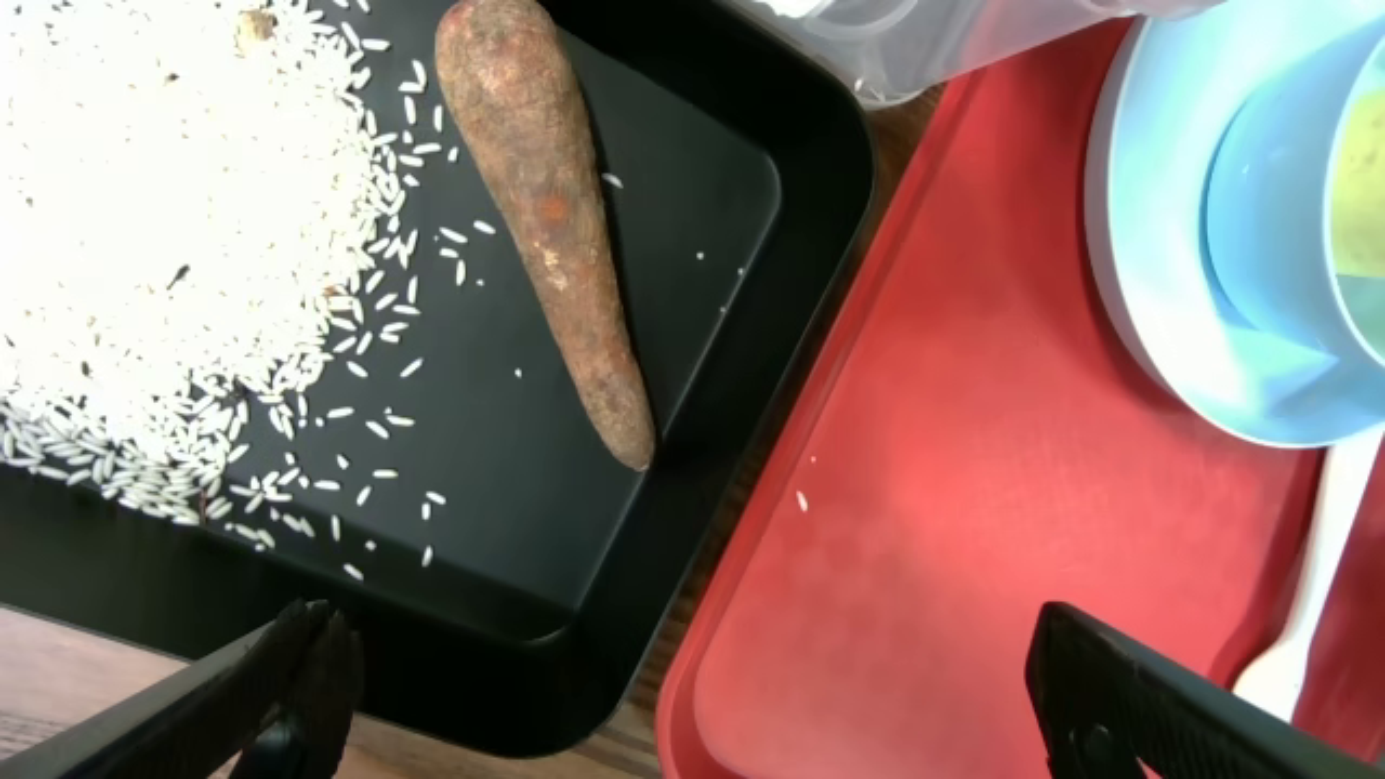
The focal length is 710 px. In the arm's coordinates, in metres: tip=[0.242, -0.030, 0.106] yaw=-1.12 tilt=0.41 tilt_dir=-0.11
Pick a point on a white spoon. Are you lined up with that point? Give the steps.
White spoon: at (1271, 678)
Where the gripper would land: (601, 461)
Offset right in the picture: about 0.260 m
Offset up in the picture: about -0.097 m
Picture right, in the arm's axes = (cos(yaw), sin(yaw)) = (cos(-1.12), sin(-1.12)) = (0.436, -0.900)
Picture up, in the arm's axes = (-sin(yaw), cos(yaw)) = (0.900, 0.436)
Move = offset right * picture right + offset up * picture up = 0.260 * (0.436, -0.900) + (-0.097) * (0.900, 0.436) = (0.026, -0.276) m
Target = tip + move = (0.242, -0.030) + (0.026, -0.276) = (0.268, -0.306) m
Distance to move = sqrt(0.026^2 + (-0.276)^2) = 0.277 m
Lined up (within 0.02 m)? 0.277 >= 0.02, so no
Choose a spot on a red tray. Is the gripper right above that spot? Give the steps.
Red tray: at (992, 483)
Where the gripper would land: (601, 461)
Offset right in the picture: about 0.133 m
Offset up in the picture: about -0.013 m
Picture right, in the arm's axes = (cos(yaw), sin(yaw)) = (cos(-1.12), sin(-1.12)) = (0.436, -0.900)
Picture up, in the arm's axes = (-sin(yaw), cos(yaw)) = (0.900, 0.436)
Move = offset right * picture right + offset up * picture up = 0.133 * (0.436, -0.900) + (-0.013) * (0.900, 0.436) = (0.046, -0.125) m
Target = tip + move = (0.242, -0.030) + (0.046, -0.125) = (0.288, -0.155) m
Distance to move = sqrt(0.046^2 + (-0.125)^2) = 0.133 m
Lined up (within 0.02 m)? 0.133 >= 0.02, so no
